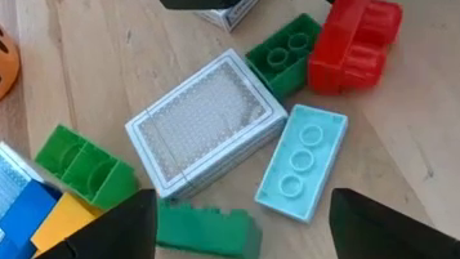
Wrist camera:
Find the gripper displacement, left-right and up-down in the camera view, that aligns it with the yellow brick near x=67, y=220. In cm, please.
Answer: 9.4 cm to the left, then 8.4 cm down
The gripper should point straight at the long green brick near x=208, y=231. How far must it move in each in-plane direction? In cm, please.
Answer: 0.8 cm to the left, then 6.9 cm down
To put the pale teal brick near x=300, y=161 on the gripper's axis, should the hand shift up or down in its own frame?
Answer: down
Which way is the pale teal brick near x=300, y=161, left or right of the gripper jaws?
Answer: right
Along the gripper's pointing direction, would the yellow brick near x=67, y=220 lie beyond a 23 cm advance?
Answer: no
